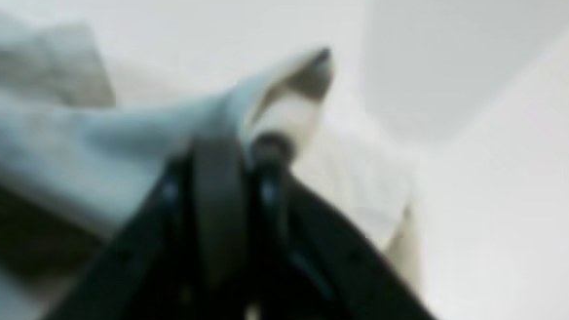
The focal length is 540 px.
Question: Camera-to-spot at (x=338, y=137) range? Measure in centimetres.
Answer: 26.8 centimetres

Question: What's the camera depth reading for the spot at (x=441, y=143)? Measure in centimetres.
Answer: 29.1 centimetres

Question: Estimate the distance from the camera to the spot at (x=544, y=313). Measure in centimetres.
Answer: 28.5 centimetres

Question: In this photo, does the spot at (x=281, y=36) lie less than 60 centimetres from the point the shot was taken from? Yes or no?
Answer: yes

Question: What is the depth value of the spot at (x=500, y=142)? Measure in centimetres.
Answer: 30.5 centimetres

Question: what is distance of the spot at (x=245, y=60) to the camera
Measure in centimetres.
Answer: 26.3 centimetres

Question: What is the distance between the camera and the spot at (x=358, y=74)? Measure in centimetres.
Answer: 28.4 centimetres

